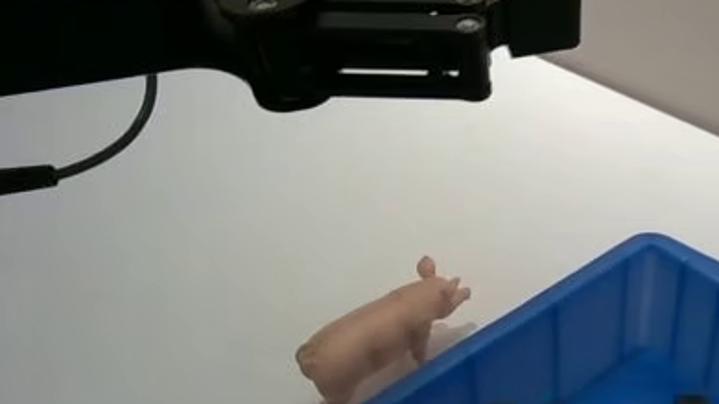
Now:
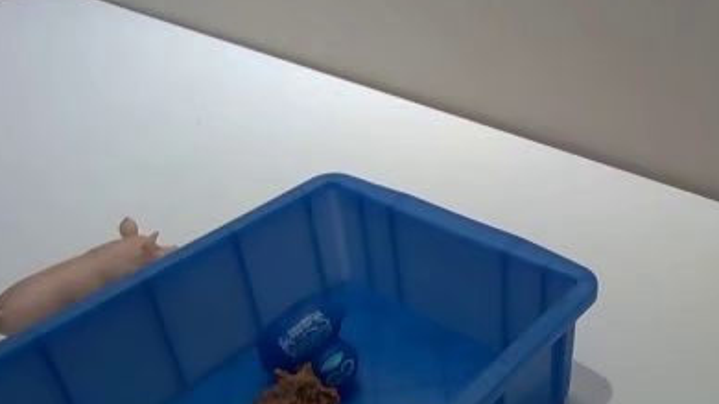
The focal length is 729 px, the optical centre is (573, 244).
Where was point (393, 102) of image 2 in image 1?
[666, 121]
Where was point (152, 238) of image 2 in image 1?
[453, 283]
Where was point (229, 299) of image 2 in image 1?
[537, 373]
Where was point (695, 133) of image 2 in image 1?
out of view
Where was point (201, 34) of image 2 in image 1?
hidden
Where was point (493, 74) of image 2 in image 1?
out of view
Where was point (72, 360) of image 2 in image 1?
out of view
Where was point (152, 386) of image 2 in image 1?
out of view
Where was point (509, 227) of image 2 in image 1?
out of view
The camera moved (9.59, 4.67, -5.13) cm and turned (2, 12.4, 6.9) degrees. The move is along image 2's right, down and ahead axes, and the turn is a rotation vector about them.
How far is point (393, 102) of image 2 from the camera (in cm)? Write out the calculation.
Same point in image 1: (666, 121)
Lens distortion: small
With the camera's turn undone = (666, 121) rotated by (-2, -12.4, -6.9) degrees = (494, 147)
Disparity in x = 494 − 393 = 101 px
Pixels from centre = 494 − 573 = -79 px
Depth = (focal length × move right − pixels from centre × move ahead) / disparity = (729 × 9.59 − (-79) × (-5.13)) / 101 = (6991.11 − 405.27) / 101 = 6585.84 / 101 = 65.2 cm
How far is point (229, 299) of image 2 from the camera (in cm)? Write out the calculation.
Same point in image 1: (537, 373)
Lens distortion: small
With the camera's turn undone = (537, 373) rotated by (-2, -12.4, -6.9) degrees = (392, 417)
Disparity in x = 392 − 229 = 163 px
Pixels from centre = 392 − 573 = -181 px
Depth = (focal length × move right − pixels from centre × move ahead) / disparity = (729 × 9.59 − (-181) × (-5.13)) / 163 = (6991.11 − 928.53) / 163 = 6062.58 / 163 = 37.2 cm
